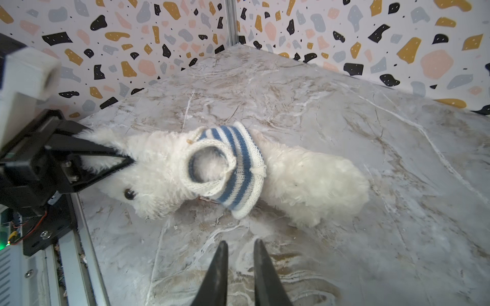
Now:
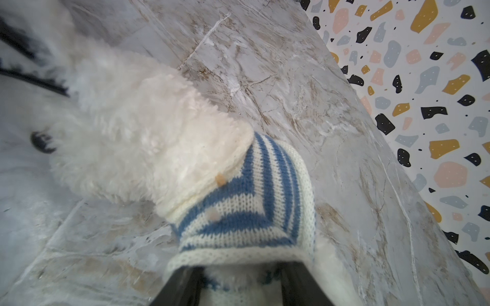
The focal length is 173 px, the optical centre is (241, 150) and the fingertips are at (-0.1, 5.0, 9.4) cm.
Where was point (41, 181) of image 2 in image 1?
[136, 249]
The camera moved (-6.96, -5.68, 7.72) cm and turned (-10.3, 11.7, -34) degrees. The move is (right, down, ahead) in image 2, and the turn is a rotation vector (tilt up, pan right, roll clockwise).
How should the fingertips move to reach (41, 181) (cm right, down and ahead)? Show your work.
Match in image 1: (136, 249)
Lens distortion: small, but non-square pixels can throw off triangulation
Depth by eye ≈ 15.5 cm
Right of the camera ≈ -17.9 cm
Down from the camera ≈ 2.6 cm
Offset = (right, down, depth) - fingertips = (-17.9, 2.6, 15.5) - (-0.1, 5.0, 9.4) = (-17.8, -2.4, 6.1) cm
Between the fingers? no
